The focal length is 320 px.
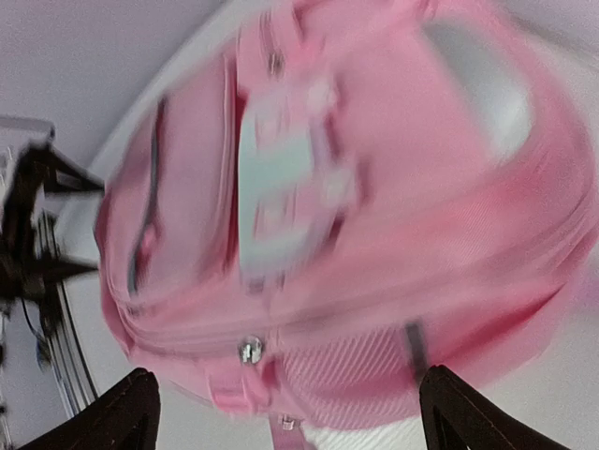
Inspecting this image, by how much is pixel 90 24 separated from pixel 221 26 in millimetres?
258

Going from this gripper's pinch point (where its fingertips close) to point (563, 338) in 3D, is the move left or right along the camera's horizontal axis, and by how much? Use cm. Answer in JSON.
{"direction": "right", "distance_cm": 18.4}

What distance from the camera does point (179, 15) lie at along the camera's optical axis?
0.533 meters

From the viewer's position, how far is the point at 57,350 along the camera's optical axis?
0.410 metres

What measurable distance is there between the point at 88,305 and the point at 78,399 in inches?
5.80

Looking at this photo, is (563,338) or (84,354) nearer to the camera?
(563,338)

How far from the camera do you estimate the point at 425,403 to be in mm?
92

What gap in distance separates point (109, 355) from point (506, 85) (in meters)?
0.538

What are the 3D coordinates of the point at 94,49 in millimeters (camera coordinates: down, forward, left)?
(-335, 469, 377)

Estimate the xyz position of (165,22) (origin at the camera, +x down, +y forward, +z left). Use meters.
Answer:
(-0.407, 0.526, 0.256)

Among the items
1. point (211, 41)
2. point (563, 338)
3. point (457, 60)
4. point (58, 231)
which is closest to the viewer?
point (563, 338)

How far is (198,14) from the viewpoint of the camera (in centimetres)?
52.5

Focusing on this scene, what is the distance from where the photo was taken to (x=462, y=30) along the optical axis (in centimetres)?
25.0

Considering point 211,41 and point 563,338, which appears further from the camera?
point 211,41

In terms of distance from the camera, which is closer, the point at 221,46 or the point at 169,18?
the point at 221,46

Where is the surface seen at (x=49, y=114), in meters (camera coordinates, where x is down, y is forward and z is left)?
(-0.217, 0.482, 0.477)

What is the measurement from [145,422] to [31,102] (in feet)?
2.128

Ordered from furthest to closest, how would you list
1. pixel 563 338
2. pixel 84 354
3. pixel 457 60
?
pixel 84 354 → pixel 457 60 → pixel 563 338

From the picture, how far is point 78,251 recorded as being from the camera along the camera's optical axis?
0.467m

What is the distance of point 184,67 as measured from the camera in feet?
1.540

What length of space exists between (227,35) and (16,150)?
47.4cm

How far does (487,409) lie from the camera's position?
64mm

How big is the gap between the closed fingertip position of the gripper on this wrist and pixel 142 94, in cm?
58.3

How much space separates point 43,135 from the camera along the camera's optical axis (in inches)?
19.53

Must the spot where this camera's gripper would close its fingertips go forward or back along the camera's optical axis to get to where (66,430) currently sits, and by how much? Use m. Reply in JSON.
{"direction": "back", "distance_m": 0.045}

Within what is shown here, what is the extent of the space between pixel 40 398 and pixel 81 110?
0.569 meters

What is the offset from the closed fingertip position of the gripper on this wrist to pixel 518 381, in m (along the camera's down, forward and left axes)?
(0.054, 0.071, -0.151)
